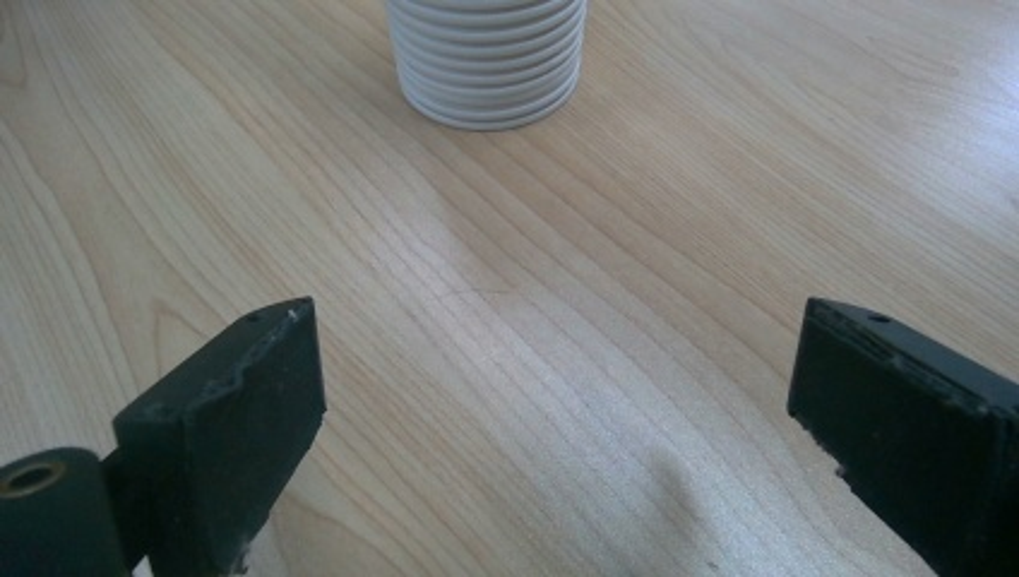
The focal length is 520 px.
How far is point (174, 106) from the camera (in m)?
0.206
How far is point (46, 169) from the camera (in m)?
0.191
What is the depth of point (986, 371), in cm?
6.6
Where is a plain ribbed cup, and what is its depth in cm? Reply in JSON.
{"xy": [486, 54], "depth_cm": 17.0}
